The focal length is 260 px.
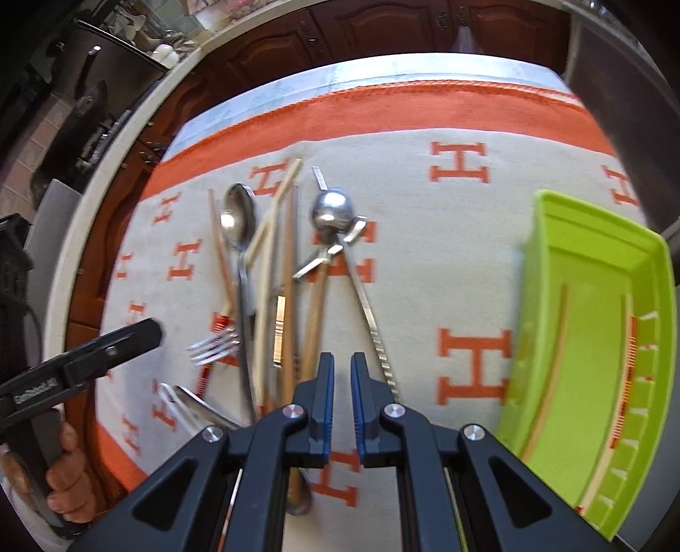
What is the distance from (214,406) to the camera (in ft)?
0.57

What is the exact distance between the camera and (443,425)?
12.5 cm

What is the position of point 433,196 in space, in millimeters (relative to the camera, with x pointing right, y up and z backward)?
(64, 66, -164)

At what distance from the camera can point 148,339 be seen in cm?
12.1

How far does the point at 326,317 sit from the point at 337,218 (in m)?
0.07

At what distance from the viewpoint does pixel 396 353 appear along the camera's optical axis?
0.476 ft

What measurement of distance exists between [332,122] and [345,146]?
4.4cm

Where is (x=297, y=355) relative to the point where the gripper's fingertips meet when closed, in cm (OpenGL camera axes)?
(-2.9, -0.4, -3.2)

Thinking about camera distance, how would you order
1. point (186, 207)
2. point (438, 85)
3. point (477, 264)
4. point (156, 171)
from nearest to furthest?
point (477, 264)
point (438, 85)
point (186, 207)
point (156, 171)

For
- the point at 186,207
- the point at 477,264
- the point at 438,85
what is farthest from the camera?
the point at 186,207

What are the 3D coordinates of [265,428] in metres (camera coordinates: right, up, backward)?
(-0.023, -0.041, -0.069)

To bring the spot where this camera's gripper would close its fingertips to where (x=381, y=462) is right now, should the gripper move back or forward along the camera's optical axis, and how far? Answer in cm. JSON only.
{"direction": "back", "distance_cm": 6.3}

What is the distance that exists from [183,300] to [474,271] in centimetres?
24.2

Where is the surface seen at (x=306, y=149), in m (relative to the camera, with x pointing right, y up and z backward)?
(-0.032, 0.133, -0.214)

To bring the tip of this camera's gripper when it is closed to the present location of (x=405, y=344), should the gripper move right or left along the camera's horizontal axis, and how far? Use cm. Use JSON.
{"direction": "right", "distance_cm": 3.6}

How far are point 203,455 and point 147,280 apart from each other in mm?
282

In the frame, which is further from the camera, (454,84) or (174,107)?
(174,107)

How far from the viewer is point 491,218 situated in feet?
0.48

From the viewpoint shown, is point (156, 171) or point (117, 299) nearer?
point (117, 299)

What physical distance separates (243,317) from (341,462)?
0.384 ft

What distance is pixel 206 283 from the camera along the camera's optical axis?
0.21 meters

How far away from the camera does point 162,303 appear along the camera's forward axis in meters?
0.23

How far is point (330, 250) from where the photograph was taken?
0.572 feet

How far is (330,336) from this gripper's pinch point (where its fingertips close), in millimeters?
33

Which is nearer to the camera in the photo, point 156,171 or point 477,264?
point 477,264

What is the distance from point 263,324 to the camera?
17.4 centimetres

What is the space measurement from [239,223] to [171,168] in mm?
258
